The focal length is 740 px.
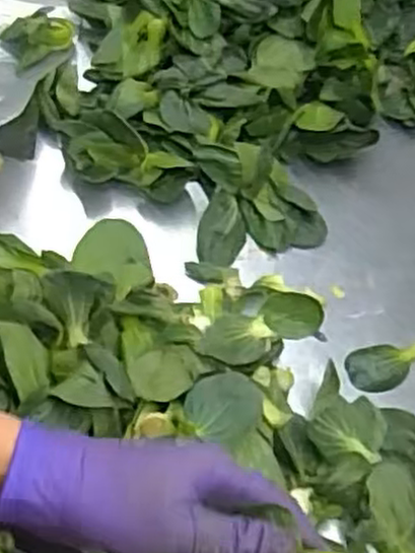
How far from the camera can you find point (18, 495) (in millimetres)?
360

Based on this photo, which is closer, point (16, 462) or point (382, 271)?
point (16, 462)

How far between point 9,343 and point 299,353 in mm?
254

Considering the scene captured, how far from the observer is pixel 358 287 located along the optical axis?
70.9 centimetres

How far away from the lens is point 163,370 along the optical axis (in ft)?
1.97

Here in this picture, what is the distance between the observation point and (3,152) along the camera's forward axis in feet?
2.41

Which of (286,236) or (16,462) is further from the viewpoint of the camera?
(286,236)

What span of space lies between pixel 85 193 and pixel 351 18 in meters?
0.34

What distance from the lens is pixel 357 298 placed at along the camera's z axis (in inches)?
27.71

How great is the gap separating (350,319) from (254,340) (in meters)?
0.11

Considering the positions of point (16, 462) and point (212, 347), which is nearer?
point (16, 462)

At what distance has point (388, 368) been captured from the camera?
663 millimetres

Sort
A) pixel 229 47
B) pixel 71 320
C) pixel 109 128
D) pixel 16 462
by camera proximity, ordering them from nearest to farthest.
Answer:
pixel 16 462, pixel 71 320, pixel 109 128, pixel 229 47

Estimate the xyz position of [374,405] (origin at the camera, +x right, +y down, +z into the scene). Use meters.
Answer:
(0.138, 0.104, 0.652)

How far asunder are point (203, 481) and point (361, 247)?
0.40 meters

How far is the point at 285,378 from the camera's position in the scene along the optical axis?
624 millimetres

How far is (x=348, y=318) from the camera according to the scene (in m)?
0.69

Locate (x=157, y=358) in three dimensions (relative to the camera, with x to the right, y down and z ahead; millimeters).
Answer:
(-41, 64, 607)

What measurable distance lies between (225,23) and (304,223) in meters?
0.23

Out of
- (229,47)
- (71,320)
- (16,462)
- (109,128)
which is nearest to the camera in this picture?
(16,462)

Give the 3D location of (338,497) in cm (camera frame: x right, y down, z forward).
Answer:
(9.3, 15.8, 57.6)

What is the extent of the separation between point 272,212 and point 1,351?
0.29m

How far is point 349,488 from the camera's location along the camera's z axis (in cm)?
57.5
